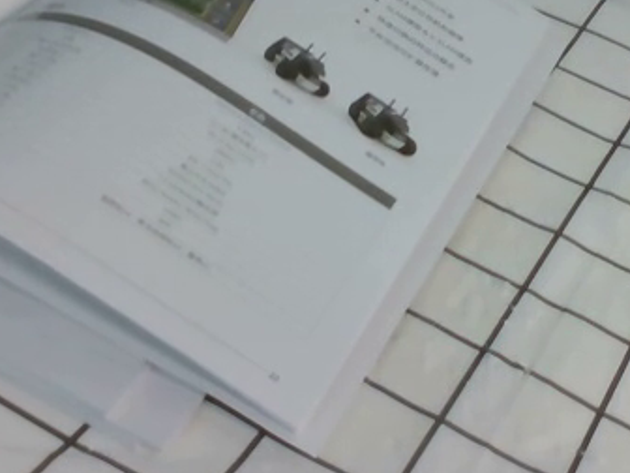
sensor-to-spot at (325,276) distance - 0.416 m.
the spot at (188,417) → the spot at (325,276) length - 0.073 m.
distant one of the spot at (479,425), the spot at (310,85) - The spot at (310,85).
distance camera to the spot at (411,132) - 0.481 m.
